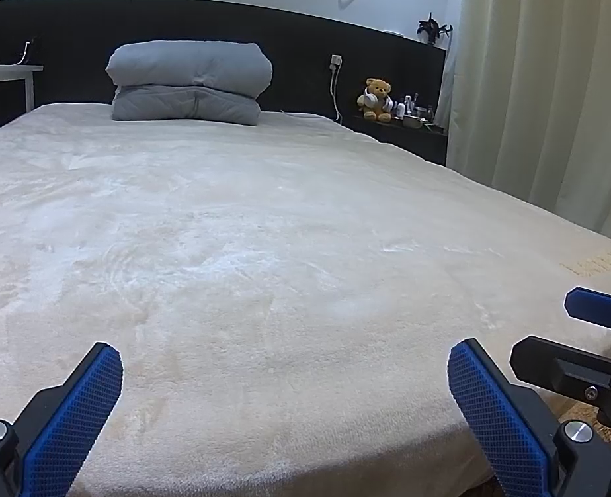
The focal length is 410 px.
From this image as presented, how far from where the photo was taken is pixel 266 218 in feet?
1.875

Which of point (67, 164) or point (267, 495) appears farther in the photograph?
point (67, 164)

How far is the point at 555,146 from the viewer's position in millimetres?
1516

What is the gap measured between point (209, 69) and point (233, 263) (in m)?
1.328

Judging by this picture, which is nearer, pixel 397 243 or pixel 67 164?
pixel 397 243

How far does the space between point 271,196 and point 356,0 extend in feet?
6.558

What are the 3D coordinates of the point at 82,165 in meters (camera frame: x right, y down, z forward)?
(-0.440, -0.163, 0.712)

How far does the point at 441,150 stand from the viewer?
7.389 feet

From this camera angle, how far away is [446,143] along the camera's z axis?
2240mm

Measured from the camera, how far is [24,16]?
1.422 metres

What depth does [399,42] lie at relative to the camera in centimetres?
222.4

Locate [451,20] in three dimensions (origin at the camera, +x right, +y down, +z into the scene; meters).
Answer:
(0.982, -1.482, 2.268)

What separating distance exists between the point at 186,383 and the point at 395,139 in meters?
2.157

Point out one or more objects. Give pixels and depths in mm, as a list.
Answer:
- teddy bear (376, 99): 2193 mm
- folded grey quilt (190, 81): 1487 mm

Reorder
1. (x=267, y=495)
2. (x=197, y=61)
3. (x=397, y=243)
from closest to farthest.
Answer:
(x=267, y=495) → (x=397, y=243) → (x=197, y=61)

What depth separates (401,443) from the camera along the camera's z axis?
11.22 inches

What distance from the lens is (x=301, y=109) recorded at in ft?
7.105

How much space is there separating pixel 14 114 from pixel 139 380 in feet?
6.580
